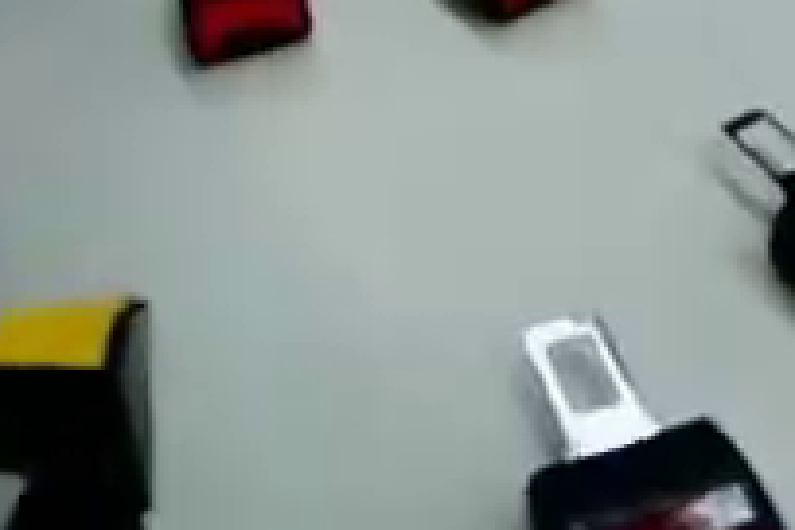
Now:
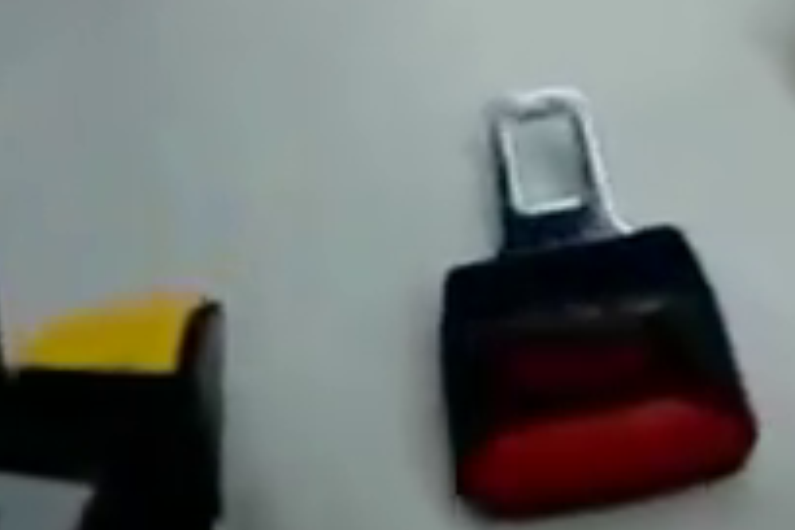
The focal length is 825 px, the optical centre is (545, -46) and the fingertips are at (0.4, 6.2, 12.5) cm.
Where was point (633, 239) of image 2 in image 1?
[675, 430]
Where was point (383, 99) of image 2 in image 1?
[412, 327]
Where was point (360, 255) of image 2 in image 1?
[425, 467]
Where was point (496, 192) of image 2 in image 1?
[543, 407]
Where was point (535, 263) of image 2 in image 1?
[600, 458]
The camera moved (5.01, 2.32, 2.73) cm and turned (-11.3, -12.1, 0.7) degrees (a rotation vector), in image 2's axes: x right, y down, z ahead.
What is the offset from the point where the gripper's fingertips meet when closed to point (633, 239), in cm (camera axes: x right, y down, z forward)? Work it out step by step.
Same point in image 1: (675, 430)
Lens distortion: too large to triangulate
Depth by eye ≈ 13.9 cm
Right of the camera ≈ 1.5 cm
Down from the camera ≈ 5.0 cm
Offset = (right, down, depth) − fingertips = (1.5, 5.0, 13.9) − (0.4, 6.2, 12.5) = (1.1, -1.2, 1.4) cm
Would closing now pinch that exact spot? maybe
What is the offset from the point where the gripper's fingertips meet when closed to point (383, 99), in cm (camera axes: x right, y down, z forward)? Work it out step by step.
Same point in image 1: (412, 327)
Lens distortion: noticeable, but triangulation still works here
Corrected for the turn = (412, 327) rotated by (11.3, 12.1, -0.7) degrees = (594, 142)
Disparity in x = 594 − 383 = 211 px
Pixels from centre = 594 − 545 = 49 px
Depth = (focal length × move right − pixels from centre × move ahead) ÷ disparity = (825 × 5.01 − 49 × 2.73) ÷ 211 = (4133.25 − 133.77) ÷ 211 = 3999.48 ÷ 211 = 19.0 cm
Right of the camera = (x − centre x) × depth ÷ focal length = (383 − 545) × 19.0 ÷ 825 = -3.7 cm
Down from the camera = (y − centre y) × depth ÷ focal length = (99 − (-46)) × 19.0 ÷ 825 = 3.3 cm
Offset = (right, down, depth) − fingertips = (-3.7, 3.3, 19.0) − (0.4, 6.2, 12.5) = (-4.1, -2.9, 6.5) cm
Would closing now pinch that exact spot? no
